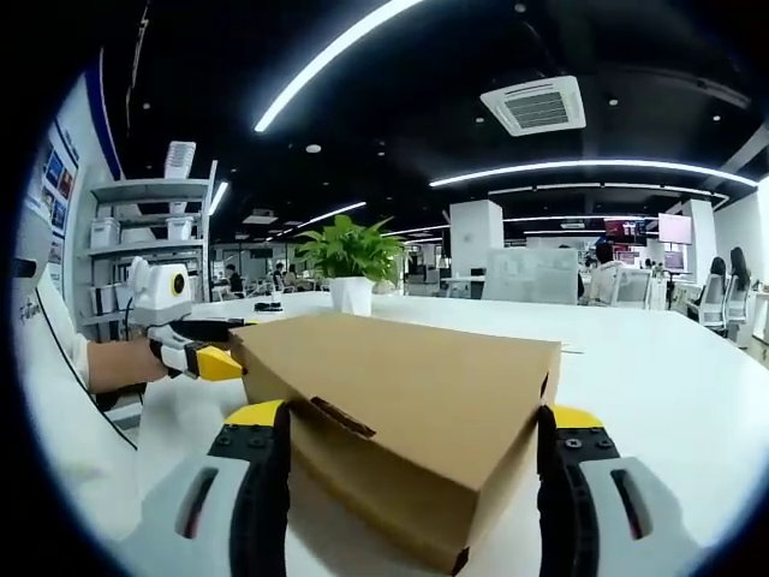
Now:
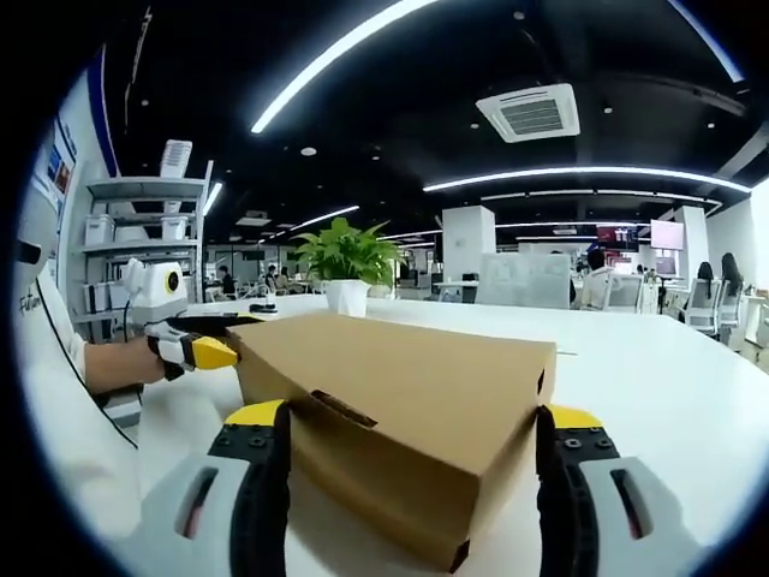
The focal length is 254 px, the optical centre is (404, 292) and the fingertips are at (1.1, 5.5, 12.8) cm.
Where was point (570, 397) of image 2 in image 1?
[572, 396]
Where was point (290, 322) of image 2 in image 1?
[294, 323]
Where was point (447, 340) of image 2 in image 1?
[451, 340]
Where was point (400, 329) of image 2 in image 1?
[404, 329]
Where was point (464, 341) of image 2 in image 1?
[468, 341]
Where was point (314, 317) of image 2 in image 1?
[318, 317]
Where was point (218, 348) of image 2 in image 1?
[222, 358]
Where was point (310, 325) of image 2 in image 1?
[314, 325]
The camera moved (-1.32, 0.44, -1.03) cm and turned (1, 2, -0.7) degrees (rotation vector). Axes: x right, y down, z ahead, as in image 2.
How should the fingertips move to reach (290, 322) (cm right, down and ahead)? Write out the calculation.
Same point in image 1: (294, 323)
Lens distortion: small
Without the rotation = (294, 323) rotated by (-1, -2, 0.7) degrees = (283, 327)
Parallax in x = 283 − 290 = -7 px, too small to triangulate
Depth by eye ≈ 25.2 cm
Right of the camera ≈ -12.3 cm
Down from the camera ≈ 3.3 cm
From the fingertips = (right, down, depth) − fingertips = (-12.3, 3.3, 25.2) − (1.1, 5.5, 12.8) = (-13.4, -2.2, 12.4) cm
Between the fingers? no
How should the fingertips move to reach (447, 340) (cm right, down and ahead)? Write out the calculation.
Same point in image 1: (451, 340)
Lens distortion: small
Without the rotation = (451, 340) rotated by (-1, -2, 0.7) degrees = (441, 345)
Parallax in x = 441 − 447 = -6 px, too small to triangulate
Depth by eye ≈ 18.1 cm
Right of the camera = (x − centre x) × depth ÷ focal length = (447 − 404) × 18.1 ÷ 254 = 3.1 cm
Down from the camera = (y − centre y) × depth ÷ focal length = (340 − 292) × 18.1 ÷ 254 = 3.4 cm
From the fingertips = (right, down, depth) − fingertips = (3.1, 3.4, 18.1) − (1.1, 5.5, 12.8) = (2.0, -2.1, 5.3) cm
Between the fingers? no
